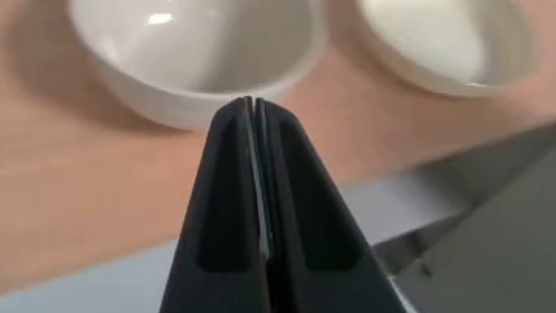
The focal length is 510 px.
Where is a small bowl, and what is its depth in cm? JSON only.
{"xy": [446, 30], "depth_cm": 41.9}
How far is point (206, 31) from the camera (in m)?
0.360
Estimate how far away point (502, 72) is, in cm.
38.9
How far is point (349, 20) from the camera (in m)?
0.409
